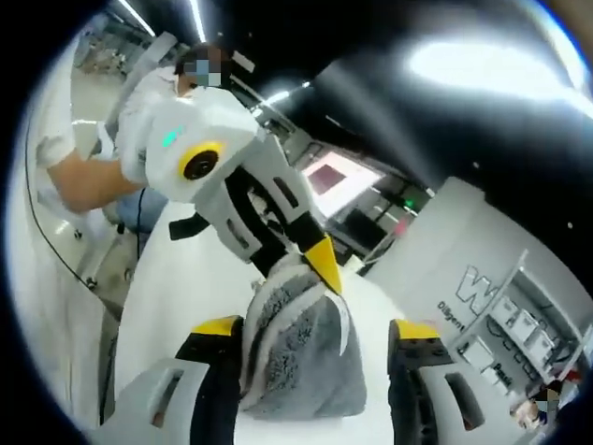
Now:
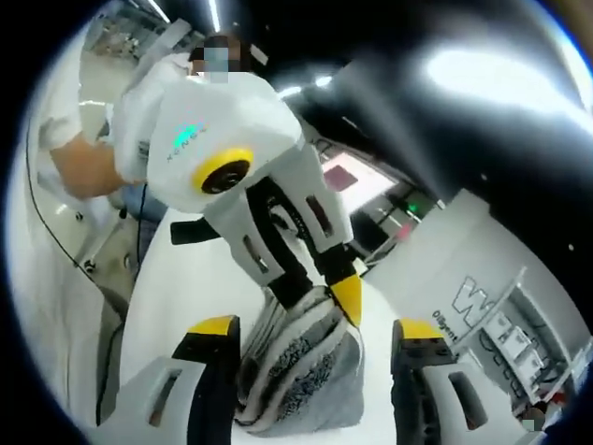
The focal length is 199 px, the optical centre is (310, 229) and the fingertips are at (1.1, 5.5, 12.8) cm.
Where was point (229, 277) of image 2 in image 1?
[225, 276]
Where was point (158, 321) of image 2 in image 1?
[158, 320]
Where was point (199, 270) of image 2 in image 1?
[196, 269]
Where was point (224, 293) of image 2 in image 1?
[222, 292]
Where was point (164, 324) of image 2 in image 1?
[163, 324]
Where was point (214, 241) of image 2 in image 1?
[206, 233]
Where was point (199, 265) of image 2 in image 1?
[196, 264]
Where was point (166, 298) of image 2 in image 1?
[165, 298]
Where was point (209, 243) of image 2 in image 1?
[202, 236]
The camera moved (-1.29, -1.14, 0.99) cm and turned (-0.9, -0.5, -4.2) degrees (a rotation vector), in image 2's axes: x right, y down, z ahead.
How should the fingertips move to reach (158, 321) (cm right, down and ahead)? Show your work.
Match in image 1: (158, 320)
Lens distortion: too large to triangulate
Depth by eye ≈ 13.8 cm
Right of the camera ≈ -15.1 cm
Down from the camera ≈ 9.2 cm
From the fingertips = (right, down, depth) - fingertips = (-15.1, 9.2, 13.8) - (1.1, 5.5, 12.8) = (-16.2, 3.7, 1.0) cm
Would closing now pinch that exact spot? no
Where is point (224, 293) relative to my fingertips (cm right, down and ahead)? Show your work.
Match in image 1: (222, 292)
Lens distortion: noticeable, but triangulation still works here
Without the rotation = (222, 292) rotated by (0.9, 0.5, 4.2) degrees = (220, 282)
Parallax in y = 282 - 293 = -11 px
Pixels from centre = 282 - 229 = 53 px
Depth = (focal length × move down - pixels from centre × move ahead) / parallax = (199 × (-1.14) - 53 × 0.99) / (-11) = (-226.86 - 52.47) / (-11) = -279.33 / (-11) = 25.4 cm
Right of the camera ≈ -12.2 cm
Down from the camera ≈ 9.1 cm
From the fingertips = (right, down, depth) - fingertips = (-12.2, 9.1, 25.4) - (1.1, 5.5, 12.8) = (-13.3, 3.6, 12.6) cm
Would closing now pinch that exact spot? no
